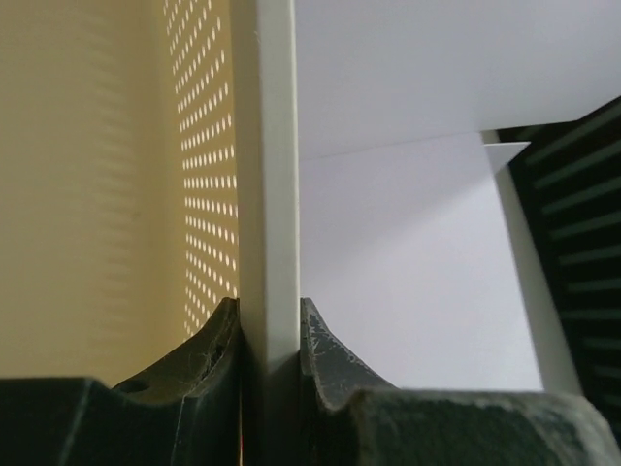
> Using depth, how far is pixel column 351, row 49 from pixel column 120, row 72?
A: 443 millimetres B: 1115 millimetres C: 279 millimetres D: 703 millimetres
A
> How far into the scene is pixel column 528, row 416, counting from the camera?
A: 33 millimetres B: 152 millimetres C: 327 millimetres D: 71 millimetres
A
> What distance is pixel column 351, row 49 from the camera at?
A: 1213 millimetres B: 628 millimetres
B
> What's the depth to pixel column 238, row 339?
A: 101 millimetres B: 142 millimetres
A
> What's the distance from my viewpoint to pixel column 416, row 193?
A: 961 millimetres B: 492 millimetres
A
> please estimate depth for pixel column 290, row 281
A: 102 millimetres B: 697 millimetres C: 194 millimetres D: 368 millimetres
A
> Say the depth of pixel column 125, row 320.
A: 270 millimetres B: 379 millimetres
A
